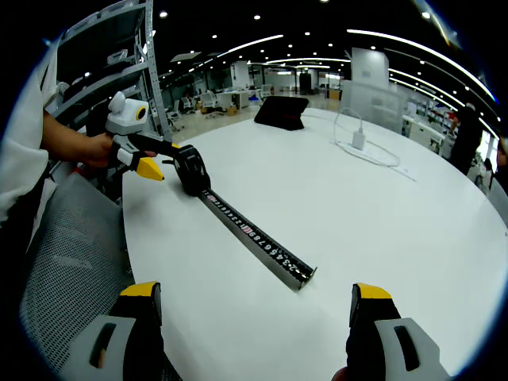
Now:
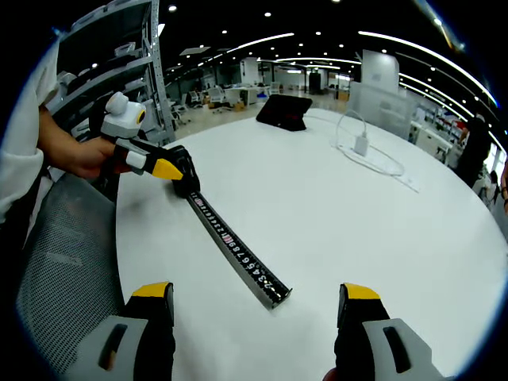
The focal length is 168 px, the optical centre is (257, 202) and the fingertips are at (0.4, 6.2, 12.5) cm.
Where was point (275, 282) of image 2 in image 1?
[298, 264]
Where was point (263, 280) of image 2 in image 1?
[288, 264]
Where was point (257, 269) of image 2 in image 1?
[280, 254]
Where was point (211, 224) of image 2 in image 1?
[228, 217]
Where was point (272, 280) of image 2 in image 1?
[296, 262]
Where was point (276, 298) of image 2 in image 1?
[302, 278]
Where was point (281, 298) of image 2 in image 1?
[306, 278]
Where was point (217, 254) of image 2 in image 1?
[235, 245]
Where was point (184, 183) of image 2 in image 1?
[195, 182]
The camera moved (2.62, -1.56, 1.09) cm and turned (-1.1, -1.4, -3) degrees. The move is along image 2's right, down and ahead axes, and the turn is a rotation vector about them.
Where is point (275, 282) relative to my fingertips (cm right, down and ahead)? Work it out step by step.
In image 1: (298, 264)
Lens distortion: small
Corrected for the turn = (298, 264) rotated by (1.1, 1.4, 3) degrees = (299, 263)
Disparity in x = 299 - 275 = 24 px
Pixels from centre = 299 - 257 = 42 px
Depth = (focal length * move right - pixels from centre * move ahead) / disparity = (168 * 2.62 - 42 * 1.09) / 24 = (440.16 - 45.78) / 24 = 394.38 / 24 = 16.4 cm
Right of the camera ~ 1.9 cm
Down from the camera ~ 8.5 cm
From the fingertips = (right, down, depth) - fingertips = (1.9, 8.5, 16.4) - (0.4, 6.2, 12.5) = (1.5, 2.3, 3.9) cm
Between the fingers? no
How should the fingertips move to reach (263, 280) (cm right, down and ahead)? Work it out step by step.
In image 1: (288, 264)
Lens distortion: small
Corrected for the turn = (288, 264) rotated by (1.1, 1.4, 3) degrees = (289, 262)
Disparity in x = 289 - 263 = 26 px
Pixels from centre = 289 - 257 = 32 px
Depth = (focal length * move right - pixels from centre * move ahead) / disparity = (168 * 2.62 - 32 * 1.09) / 26 = (440.16 - 34.88) / 26 = 405.28 / 26 = 15.6 cm
Right of the camera ~ 0.7 cm
Down from the camera ~ 7.8 cm
From the fingertips = (right, down, depth) - fingertips = (0.7, 7.8, 15.6) - (0.4, 6.2, 12.5) = (0.3, 1.6, 3.1) cm
Between the fingers? no
